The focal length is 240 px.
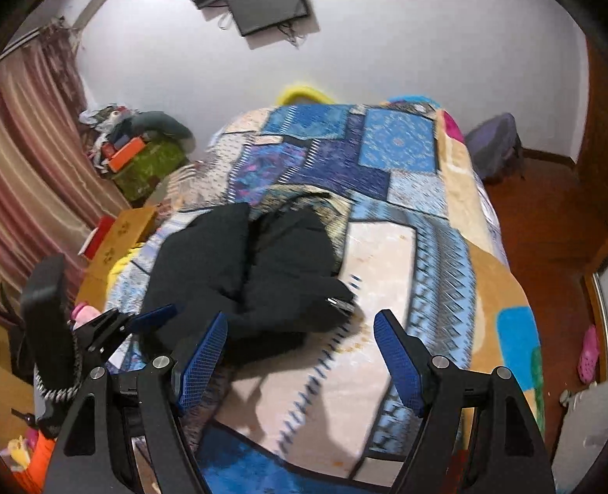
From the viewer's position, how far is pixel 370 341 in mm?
217

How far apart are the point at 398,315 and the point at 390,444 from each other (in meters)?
0.129

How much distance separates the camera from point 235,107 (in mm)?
1321

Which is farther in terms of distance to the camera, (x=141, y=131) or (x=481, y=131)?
(x=141, y=131)

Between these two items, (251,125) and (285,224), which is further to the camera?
(251,125)

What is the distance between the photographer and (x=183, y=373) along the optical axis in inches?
2.59

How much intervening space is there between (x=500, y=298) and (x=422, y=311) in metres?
0.116

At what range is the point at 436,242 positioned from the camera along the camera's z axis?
0.273 m

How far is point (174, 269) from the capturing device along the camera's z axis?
298mm

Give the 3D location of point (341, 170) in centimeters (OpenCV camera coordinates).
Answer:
(8.7, -18.0, 53.7)

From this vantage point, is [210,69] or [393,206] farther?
[210,69]

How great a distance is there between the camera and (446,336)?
201 millimetres

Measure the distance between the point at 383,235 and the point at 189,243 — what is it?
10.74 inches

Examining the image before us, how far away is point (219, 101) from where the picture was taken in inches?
50.60

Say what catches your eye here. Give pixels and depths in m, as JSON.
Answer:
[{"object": "black garment", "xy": [243, 276], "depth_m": 0.308}, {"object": "bed", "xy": [387, 267], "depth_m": 0.261}]

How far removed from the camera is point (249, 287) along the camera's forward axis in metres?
0.298

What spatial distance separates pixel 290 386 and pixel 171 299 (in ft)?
0.585

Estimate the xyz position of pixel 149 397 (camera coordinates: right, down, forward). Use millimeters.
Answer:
(-48, 46, 52)
